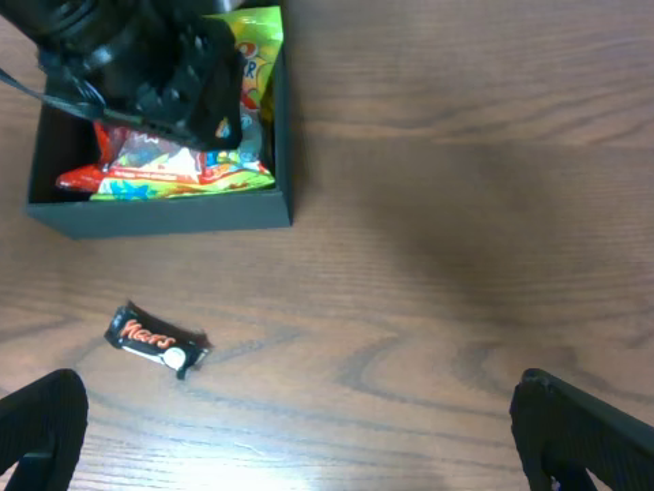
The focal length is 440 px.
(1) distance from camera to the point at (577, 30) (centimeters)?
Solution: around 44.9 centimeters
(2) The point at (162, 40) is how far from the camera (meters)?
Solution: around 0.215 meters
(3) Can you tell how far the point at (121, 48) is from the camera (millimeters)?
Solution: around 198 millimeters
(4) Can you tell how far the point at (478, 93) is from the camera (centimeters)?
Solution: around 43.0 centimeters
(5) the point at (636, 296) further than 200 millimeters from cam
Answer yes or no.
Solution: yes
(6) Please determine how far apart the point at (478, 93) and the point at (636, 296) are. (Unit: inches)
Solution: around 8.7 inches
